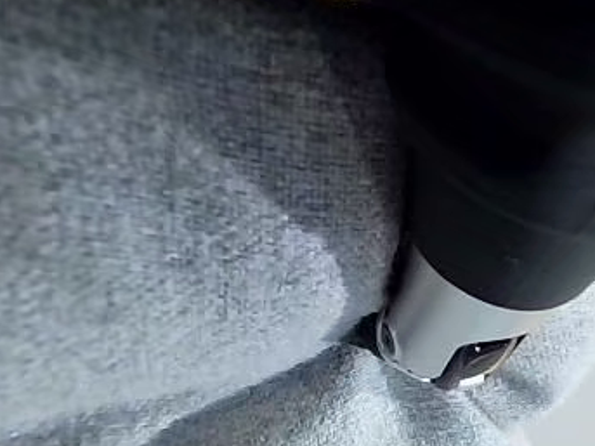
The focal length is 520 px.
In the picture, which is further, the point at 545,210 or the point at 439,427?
the point at 439,427

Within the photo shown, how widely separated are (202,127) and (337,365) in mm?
48

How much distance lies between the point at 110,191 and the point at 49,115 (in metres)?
0.01

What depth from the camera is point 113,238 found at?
81 millimetres

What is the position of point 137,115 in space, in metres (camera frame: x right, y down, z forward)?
(-0.021, -0.015, 0.078)

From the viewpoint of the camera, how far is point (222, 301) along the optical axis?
0.08 meters

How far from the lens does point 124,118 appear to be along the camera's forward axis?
0.08m

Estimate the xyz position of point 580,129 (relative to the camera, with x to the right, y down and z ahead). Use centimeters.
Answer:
(3.5, -1.2, 6.0)

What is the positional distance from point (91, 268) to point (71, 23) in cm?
3.3

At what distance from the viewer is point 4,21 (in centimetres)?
7.4

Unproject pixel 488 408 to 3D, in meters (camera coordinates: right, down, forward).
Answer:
(0.038, 0.037, 0.100)

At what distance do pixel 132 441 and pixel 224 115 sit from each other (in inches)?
2.01

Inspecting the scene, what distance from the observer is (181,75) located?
78 mm

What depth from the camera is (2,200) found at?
80 mm

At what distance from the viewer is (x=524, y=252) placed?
71mm

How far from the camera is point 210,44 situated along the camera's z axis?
7.9 centimetres

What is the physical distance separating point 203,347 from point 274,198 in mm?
24

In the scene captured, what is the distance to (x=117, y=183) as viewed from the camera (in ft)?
0.26

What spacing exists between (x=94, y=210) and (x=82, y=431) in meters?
0.03
